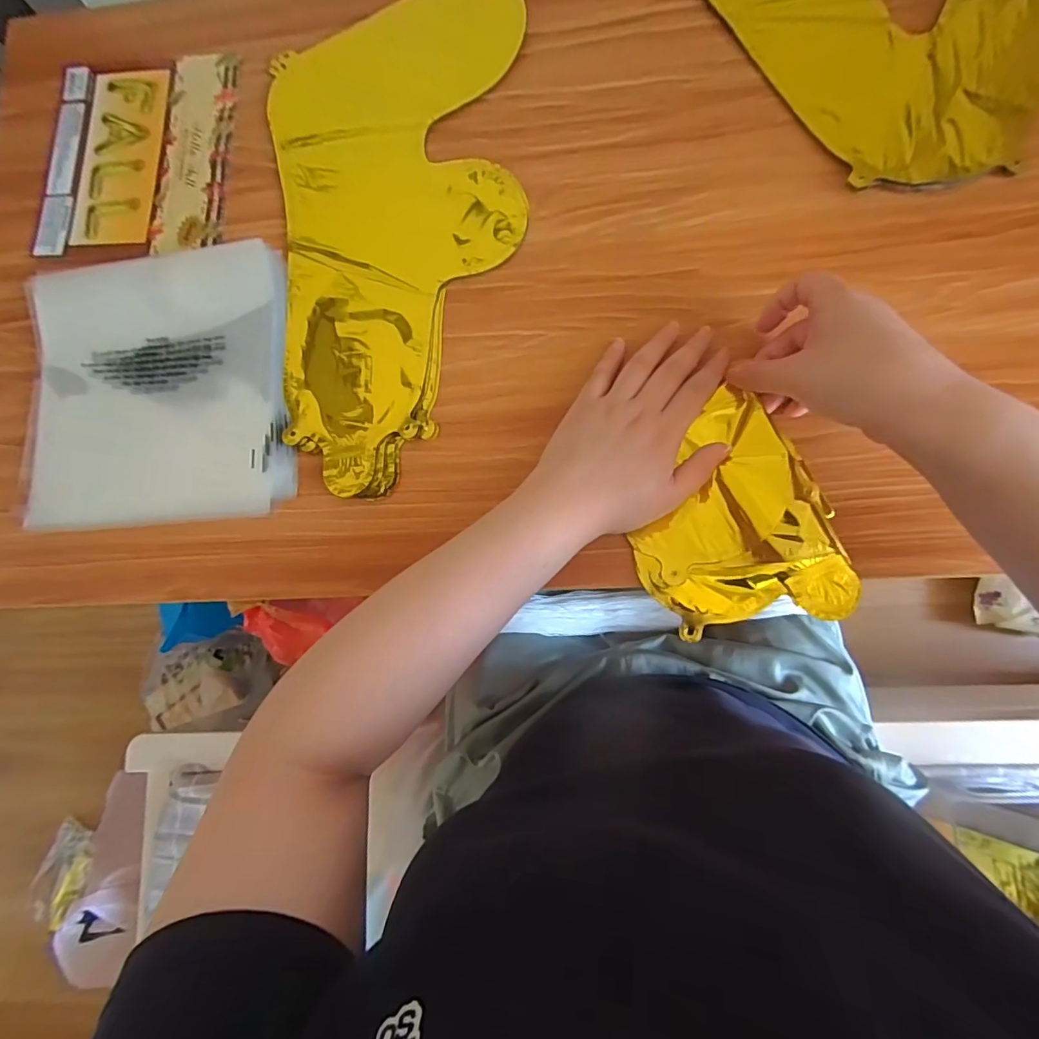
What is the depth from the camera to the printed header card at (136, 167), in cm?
44.4
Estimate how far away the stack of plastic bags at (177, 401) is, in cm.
40.0
